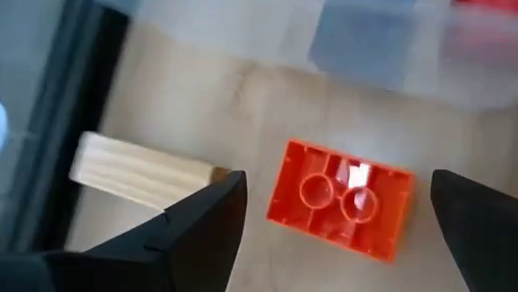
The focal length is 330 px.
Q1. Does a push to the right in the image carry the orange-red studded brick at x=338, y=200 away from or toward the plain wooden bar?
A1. Away from.

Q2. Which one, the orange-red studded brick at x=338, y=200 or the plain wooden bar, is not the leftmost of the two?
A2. The orange-red studded brick.

